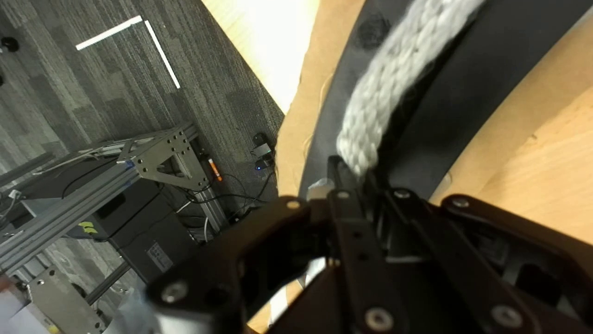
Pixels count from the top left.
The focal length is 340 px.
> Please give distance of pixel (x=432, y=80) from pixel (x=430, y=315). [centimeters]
About 9.8 cm.
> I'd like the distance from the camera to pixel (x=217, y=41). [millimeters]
About 1215 mm from the camera.
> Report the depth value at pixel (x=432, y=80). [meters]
It's 0.142 m away.
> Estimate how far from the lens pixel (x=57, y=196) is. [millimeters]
It's about 1216 mm away.
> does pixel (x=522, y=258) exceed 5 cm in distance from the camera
yep
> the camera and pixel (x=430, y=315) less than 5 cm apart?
nope
